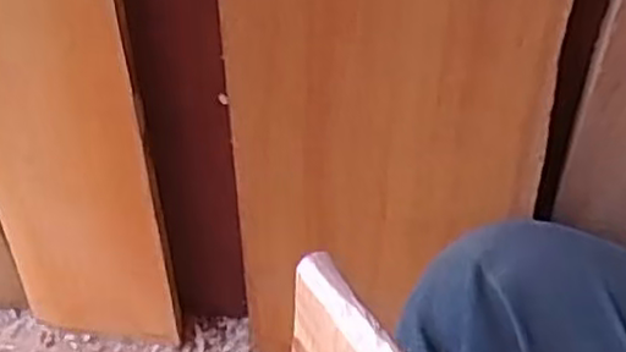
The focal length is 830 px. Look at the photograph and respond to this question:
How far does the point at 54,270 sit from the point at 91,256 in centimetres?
3.1

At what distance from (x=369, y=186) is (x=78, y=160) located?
0.577ft

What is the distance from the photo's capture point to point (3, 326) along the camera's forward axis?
62.9 centimetres

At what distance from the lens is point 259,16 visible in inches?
15.82

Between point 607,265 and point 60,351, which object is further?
point 60,351

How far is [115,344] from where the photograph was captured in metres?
0.616

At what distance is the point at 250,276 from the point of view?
56.0cm

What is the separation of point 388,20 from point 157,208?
0.205m

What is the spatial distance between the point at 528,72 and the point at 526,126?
33 millimetres

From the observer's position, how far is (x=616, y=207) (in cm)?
46.8

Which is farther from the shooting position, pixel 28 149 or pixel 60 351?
pixel 60 351

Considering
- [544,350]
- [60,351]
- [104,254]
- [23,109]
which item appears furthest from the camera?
[60,351]

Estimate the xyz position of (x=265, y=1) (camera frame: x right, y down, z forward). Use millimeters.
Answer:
(-23, -83, 396)

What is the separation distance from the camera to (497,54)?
0.402m

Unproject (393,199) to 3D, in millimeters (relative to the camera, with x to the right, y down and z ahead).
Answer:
(44, 13, 473)

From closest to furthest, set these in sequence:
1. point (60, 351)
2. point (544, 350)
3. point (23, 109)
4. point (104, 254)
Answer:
point (544, 350)
point (23, 109)
point (104, 254)
point (60, 351)

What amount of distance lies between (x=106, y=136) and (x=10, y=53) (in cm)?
7.4

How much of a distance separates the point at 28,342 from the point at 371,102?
0.349m

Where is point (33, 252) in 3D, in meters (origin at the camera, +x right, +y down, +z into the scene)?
(-0.187, 0.051, 0.547)

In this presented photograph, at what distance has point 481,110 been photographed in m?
0.425

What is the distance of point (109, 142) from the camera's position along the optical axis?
0.487 m

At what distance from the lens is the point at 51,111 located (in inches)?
18.59

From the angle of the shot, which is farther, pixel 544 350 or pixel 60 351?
pixel 60 351
